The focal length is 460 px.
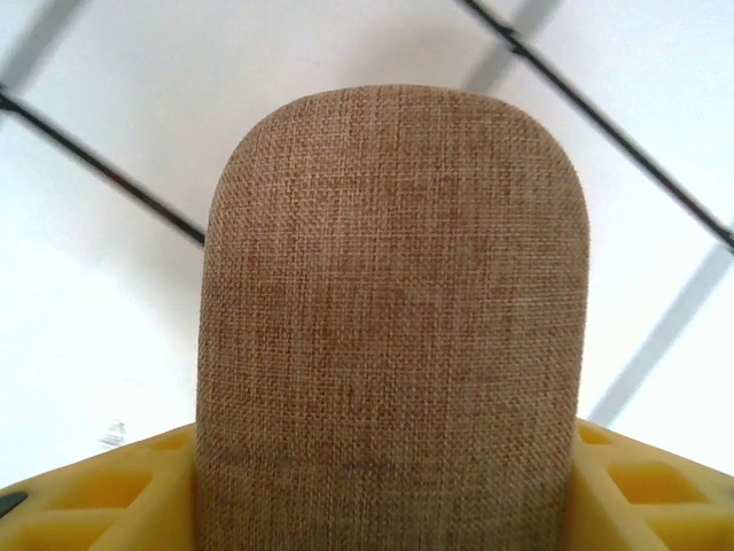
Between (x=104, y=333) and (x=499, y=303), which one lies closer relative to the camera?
(x=499, y=303)

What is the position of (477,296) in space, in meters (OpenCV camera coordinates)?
(0.016, 0.003, 0.062)

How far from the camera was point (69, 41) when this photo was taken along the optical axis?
0.382ft

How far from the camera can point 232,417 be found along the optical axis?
0.064 m

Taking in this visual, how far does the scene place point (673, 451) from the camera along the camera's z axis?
0.514 ft

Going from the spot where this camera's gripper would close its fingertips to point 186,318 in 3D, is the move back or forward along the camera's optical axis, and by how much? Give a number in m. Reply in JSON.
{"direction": "forward", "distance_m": 0.036}

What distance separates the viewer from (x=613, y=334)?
148mm

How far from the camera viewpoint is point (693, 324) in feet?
0.496

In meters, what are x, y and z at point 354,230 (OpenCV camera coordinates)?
(-0.001, -0.007, 0.063)

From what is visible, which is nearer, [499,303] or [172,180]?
[499,303]

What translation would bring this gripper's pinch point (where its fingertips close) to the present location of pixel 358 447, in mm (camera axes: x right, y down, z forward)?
(-2, -11, -31)

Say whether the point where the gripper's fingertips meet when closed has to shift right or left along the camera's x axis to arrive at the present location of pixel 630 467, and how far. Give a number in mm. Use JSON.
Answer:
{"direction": "right", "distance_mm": 40}

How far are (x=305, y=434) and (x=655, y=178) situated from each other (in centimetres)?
13.9

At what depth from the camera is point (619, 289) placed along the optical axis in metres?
0.146

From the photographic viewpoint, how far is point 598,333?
0.483 ft

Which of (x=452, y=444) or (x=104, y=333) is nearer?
(x=452, y=444)

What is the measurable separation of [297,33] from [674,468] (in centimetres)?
12.9

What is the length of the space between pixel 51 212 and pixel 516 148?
0.121 meters

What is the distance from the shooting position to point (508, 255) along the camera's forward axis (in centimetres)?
6.3

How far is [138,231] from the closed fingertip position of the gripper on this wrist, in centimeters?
8.5

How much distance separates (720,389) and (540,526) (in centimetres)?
13.4

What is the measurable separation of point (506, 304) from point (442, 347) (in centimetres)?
1.1

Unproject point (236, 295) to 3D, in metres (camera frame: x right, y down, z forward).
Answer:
(-0.018, 0.002, 0.064)

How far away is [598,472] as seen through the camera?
0.068 meters

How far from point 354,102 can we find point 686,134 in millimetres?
130
